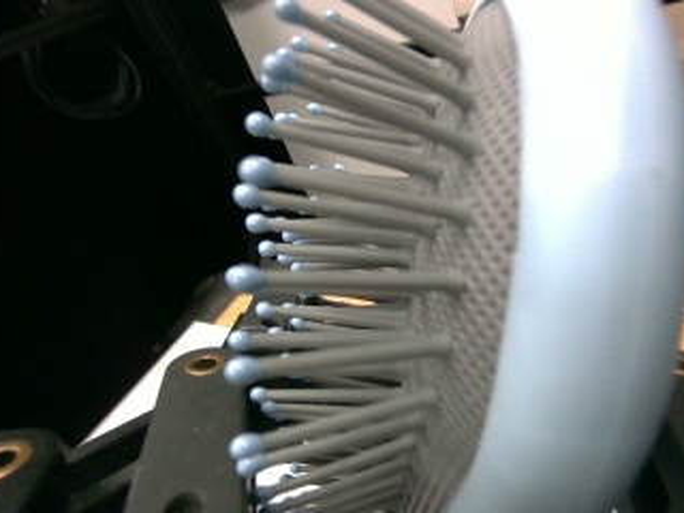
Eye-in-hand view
* **range the surface at x=65, y=422 to the surface at x=3, y=259:** 1.4ft
* **camera range to the surface at x=43, y=101:** 3.8ft
* **the surface at x=189, y=208 vs the surface at x=3, y=259 closest:** The surface at x=3, y=259
* **the surface at x=231, y=82 distance from lens:** 4.5ft
